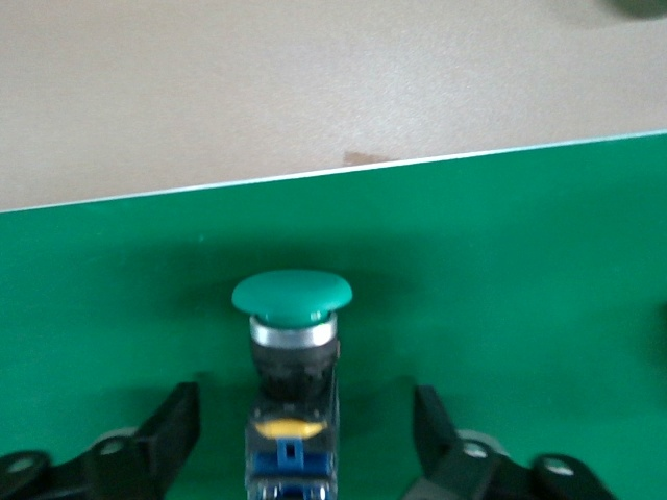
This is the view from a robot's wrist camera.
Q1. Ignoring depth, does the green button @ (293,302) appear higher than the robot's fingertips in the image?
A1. Yes.

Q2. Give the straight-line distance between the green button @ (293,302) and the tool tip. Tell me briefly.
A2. Straight-line range from the fingertips to the green button @ (293,302): 5.6 cm.

